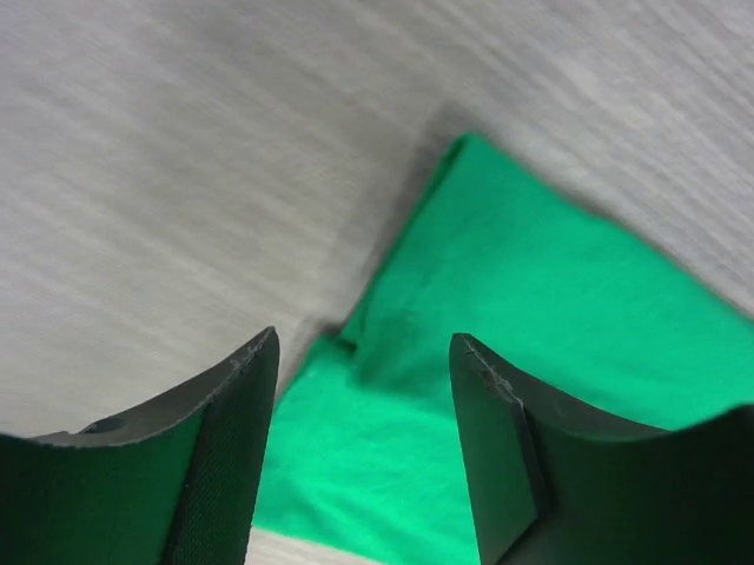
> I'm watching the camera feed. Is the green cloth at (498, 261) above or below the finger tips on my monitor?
above
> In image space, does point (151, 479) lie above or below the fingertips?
below
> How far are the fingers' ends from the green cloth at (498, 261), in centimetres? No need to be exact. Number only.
6
